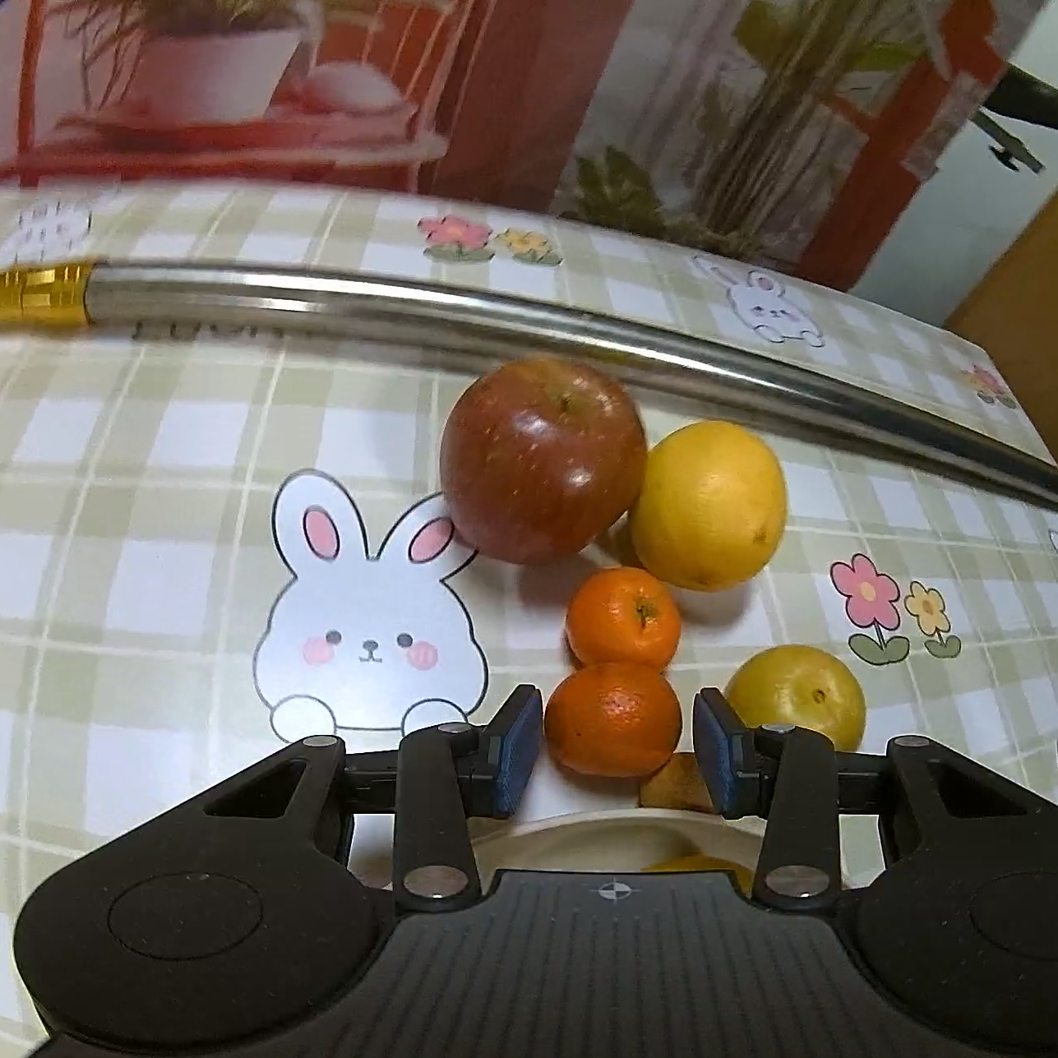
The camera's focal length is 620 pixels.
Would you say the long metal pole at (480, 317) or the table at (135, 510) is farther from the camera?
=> long metal pole
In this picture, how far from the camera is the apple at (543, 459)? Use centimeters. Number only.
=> 15.9
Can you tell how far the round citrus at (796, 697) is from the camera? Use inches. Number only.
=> 6.3
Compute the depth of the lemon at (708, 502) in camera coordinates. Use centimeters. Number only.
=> 17.7
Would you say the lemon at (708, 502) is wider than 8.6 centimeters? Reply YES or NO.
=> NO
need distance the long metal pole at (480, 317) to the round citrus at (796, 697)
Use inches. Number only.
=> 6.9
